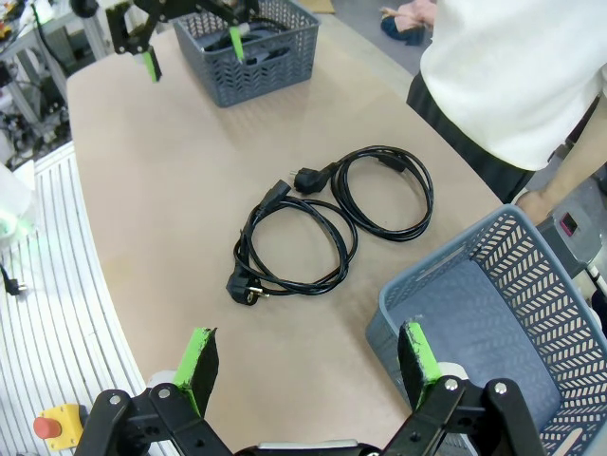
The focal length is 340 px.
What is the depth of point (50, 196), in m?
0.66
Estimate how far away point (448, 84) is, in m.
0.55
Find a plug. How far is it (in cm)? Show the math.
Pixel: (243, 287)
Endpoints: (236, 301), (254, 277)
Apparent size = sqrt((254 - 236)^2 + (301 - 277)^2) = 30 px
Actual size ≈ 3.7 cm
Depth = focal length * actual size / apparent size = 340 * 3.7 / 30 = 41.9 cm
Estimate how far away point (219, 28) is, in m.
0.71
